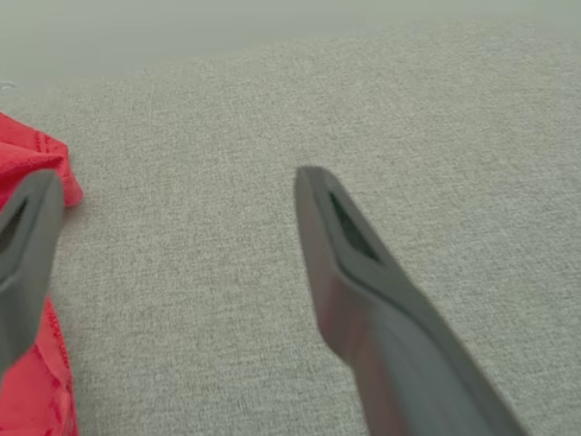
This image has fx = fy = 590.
### I need to know which is nearer the camera, point (338, 4) or point (127, 373).
point (127, 373)

### How far away does point (263, 31) sit from the point where this was shot in cm? Roughly is fine.
79

### quick q: point (488, 254) under 70cm from the cam? Write 1 for yes and 0 for no.
1

### How distant is point (61, 13) from point (263, 31) in cm? Roughly is fine.
28

